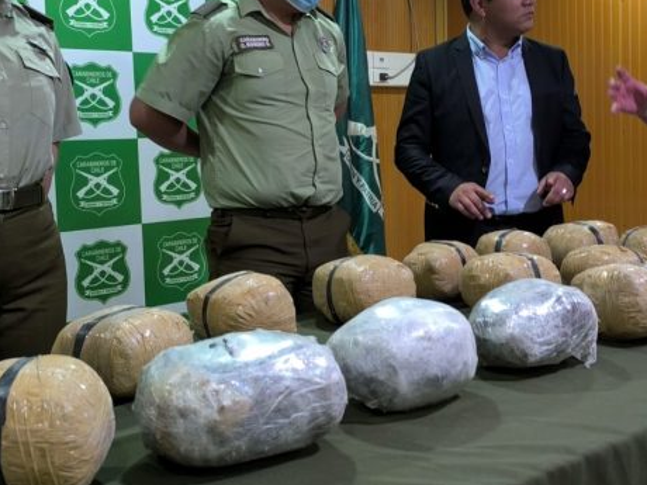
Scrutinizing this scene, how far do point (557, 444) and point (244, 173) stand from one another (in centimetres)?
132

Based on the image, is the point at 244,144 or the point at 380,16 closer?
the point at 244,144

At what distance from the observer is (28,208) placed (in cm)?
180

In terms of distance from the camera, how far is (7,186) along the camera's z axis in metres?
1.76

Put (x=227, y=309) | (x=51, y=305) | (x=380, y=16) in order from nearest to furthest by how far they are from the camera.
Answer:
(x=227, y=309) < (x=51, y=305) < (x=380, y=16)

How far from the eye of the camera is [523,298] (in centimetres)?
119

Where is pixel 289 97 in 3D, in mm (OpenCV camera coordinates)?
(-86, -367, 2145)

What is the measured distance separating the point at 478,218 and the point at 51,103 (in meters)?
1.14

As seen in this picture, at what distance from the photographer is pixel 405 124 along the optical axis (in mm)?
2733

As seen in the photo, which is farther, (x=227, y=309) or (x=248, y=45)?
(x=248, y=45)

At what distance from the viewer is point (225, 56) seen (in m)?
2.14

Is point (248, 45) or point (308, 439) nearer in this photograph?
point (308, 439)

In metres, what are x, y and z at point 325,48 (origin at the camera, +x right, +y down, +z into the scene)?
(0.01, -0.53, 2.30)

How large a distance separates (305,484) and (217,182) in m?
1.37

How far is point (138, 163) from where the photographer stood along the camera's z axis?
10.7ft

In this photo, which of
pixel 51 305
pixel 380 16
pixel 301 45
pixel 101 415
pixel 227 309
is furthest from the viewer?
pixel 380 16

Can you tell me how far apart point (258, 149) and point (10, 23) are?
622 mm

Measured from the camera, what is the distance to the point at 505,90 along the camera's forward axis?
8.68 feet

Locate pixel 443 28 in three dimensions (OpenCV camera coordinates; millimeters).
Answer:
(844, -1501, 5870)

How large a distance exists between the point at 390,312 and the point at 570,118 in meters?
1.81

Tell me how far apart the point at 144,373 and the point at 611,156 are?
4.45m

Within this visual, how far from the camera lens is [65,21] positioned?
301 cm

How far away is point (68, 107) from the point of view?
2011 mm
